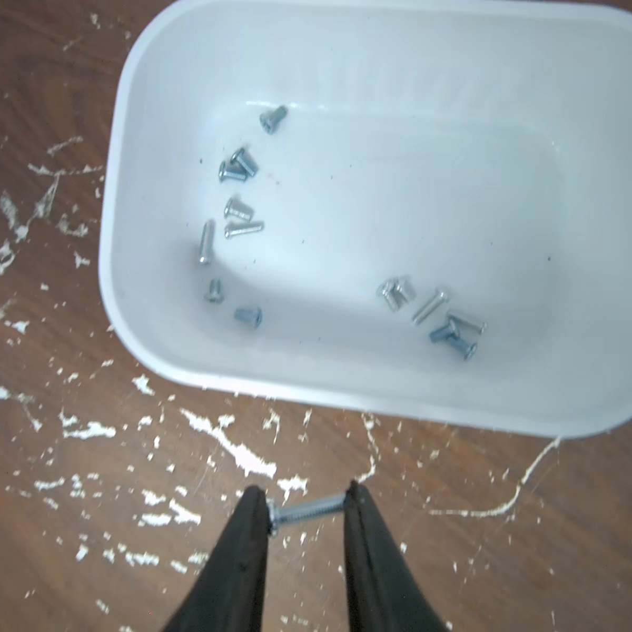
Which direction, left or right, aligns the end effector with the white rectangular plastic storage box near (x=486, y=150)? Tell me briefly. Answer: From what I can see, right.
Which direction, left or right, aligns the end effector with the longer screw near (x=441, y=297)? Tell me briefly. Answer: From what I can see, right.
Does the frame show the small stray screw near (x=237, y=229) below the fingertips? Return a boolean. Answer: False.
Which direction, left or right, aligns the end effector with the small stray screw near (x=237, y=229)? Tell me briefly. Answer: From what I can see, left.
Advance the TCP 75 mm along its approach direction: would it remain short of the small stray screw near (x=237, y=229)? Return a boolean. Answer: true
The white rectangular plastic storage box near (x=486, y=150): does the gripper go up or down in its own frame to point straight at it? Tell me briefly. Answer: Shift up.
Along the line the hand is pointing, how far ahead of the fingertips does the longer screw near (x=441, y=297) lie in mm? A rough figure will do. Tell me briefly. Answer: Around 125 mm forward.
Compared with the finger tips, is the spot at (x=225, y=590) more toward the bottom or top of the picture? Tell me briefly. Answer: The spot at (x=225, y=590) is closer to the bottom edge than the finger tips.
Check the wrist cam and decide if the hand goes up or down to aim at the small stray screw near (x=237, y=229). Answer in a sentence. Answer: Shift up, then it points at the small stray screw near (x=237, y=229).
